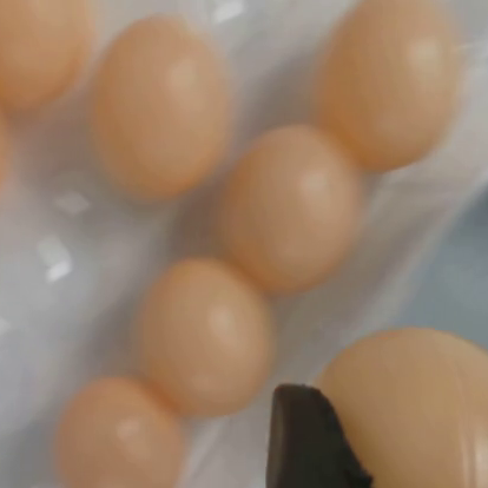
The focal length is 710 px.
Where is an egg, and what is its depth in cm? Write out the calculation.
Pixel: (389, 76)
Opposite edges: (317, 86), (461, 86)
Span in pixels = 461 − 317 = 144 px
Real span ≈ 4.3 cm
Distance = focal length × real span ÷ span in pixels = 710 × 4.3 ÷ 144 = 21.2 cm
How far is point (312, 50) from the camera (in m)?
0.258
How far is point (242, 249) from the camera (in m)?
0.233
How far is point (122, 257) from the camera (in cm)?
26.6
